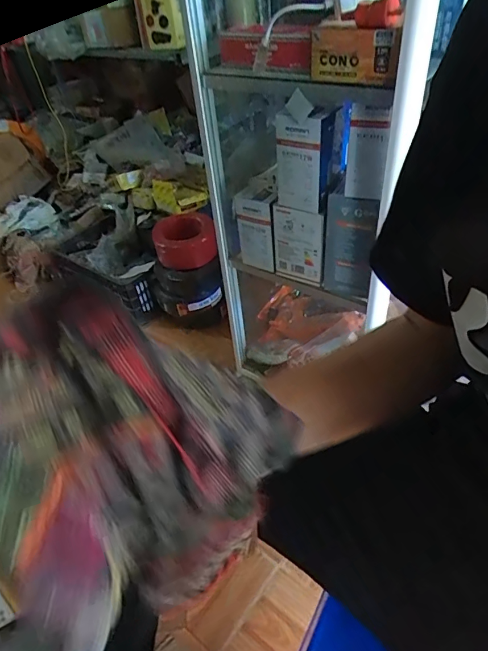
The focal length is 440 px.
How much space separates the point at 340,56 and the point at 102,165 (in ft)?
5.664

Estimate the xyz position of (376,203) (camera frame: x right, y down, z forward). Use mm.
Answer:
(209, -192, 686)

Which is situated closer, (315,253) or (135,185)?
(315,253)

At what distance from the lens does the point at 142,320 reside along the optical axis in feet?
4.971

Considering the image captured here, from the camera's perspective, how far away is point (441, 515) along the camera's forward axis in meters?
0.360

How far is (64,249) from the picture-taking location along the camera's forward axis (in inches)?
71.44

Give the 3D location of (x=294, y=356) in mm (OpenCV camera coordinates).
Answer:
(125, 77, 1079)

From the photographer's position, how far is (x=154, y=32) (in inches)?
50.21

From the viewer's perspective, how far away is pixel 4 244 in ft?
6.430

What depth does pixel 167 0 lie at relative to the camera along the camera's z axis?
1216mm

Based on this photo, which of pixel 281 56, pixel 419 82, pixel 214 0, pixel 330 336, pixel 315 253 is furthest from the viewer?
pixel 214 0

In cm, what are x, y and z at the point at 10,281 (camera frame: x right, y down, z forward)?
(-103.9, -19.6, 193.7)

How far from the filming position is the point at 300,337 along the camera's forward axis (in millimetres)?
1117

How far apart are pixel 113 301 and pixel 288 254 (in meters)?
0.812

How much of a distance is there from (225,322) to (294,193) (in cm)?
76.2

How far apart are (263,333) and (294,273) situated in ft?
1.314

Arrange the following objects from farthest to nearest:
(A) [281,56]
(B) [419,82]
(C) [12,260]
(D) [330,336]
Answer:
(C) [12,260], (D) [330,336], (A) [281,56], (B) [419,82]

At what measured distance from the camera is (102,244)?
164.1 centimetres

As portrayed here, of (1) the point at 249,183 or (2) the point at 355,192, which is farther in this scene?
(1) the point at 249,183

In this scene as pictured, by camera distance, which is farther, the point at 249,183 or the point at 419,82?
the point at 249,183

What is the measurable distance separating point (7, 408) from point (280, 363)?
915 mm

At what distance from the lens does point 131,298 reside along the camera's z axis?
1488mm

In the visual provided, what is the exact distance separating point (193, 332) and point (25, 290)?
35.62 inches
